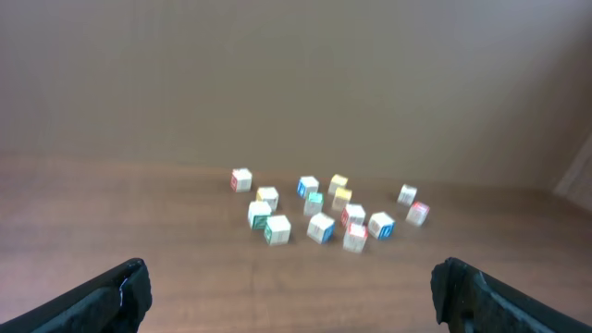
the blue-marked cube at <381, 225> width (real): 4 cm
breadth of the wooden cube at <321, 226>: 4 cm
